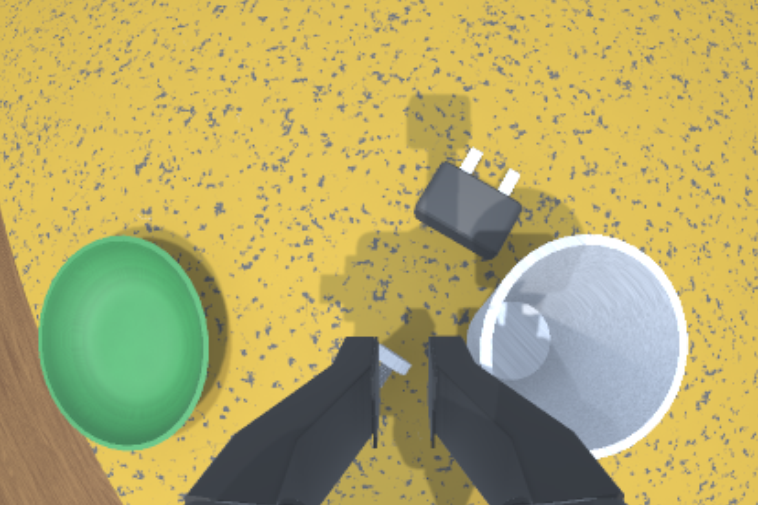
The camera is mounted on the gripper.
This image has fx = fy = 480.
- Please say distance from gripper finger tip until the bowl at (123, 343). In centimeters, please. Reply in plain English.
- Around 18.3 cm, I'd say.
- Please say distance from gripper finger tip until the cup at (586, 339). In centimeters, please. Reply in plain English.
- Around 9.2 cm, I'd say.
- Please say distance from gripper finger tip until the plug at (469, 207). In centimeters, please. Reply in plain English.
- Around 10.5 cm, I'd say.
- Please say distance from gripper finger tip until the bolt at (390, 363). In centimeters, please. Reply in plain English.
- Around 7.8 cm, I'd say.
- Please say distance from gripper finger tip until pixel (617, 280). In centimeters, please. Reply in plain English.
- Around 7.7 cm, I'd say.
